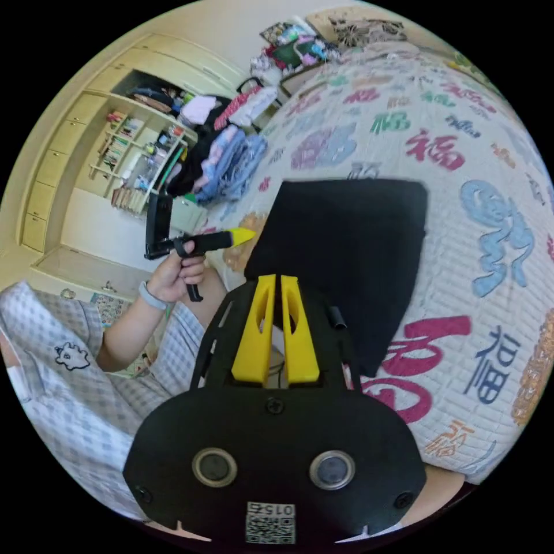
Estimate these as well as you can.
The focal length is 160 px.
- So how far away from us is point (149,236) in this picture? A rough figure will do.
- 0.22 metres, roughly.
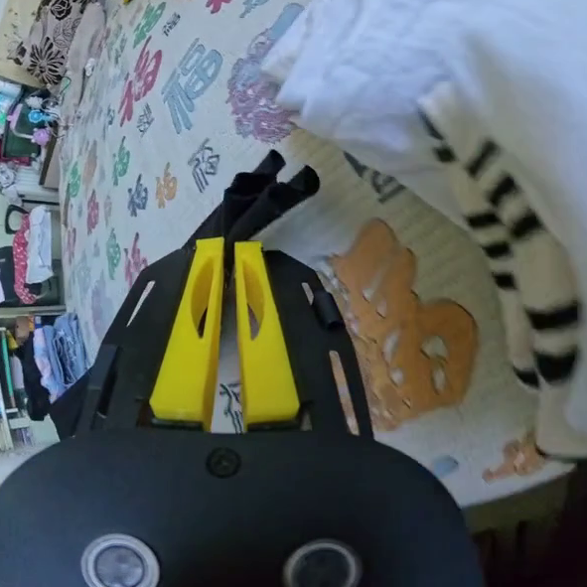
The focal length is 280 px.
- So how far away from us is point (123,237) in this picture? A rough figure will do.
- 0.47 metres, roughly.
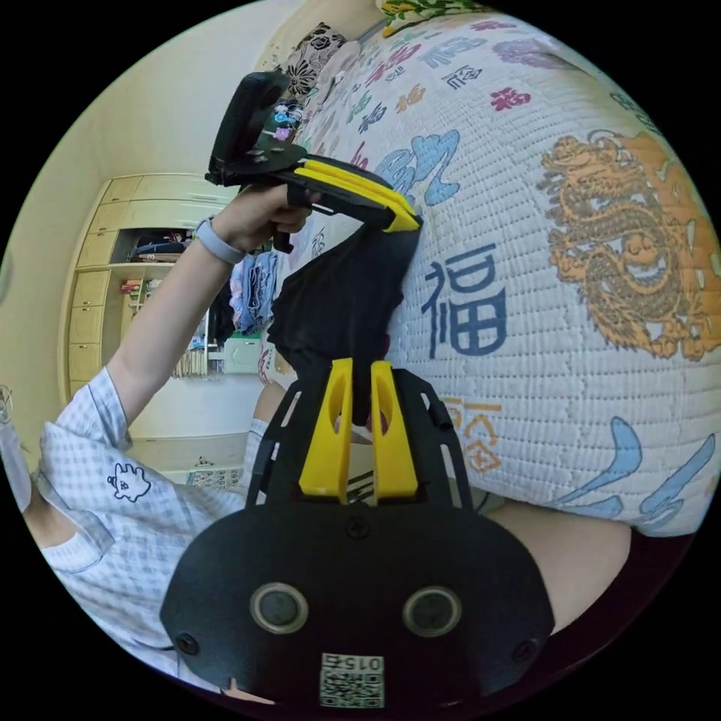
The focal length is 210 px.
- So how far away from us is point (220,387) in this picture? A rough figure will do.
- 2.42 metres, roughly.
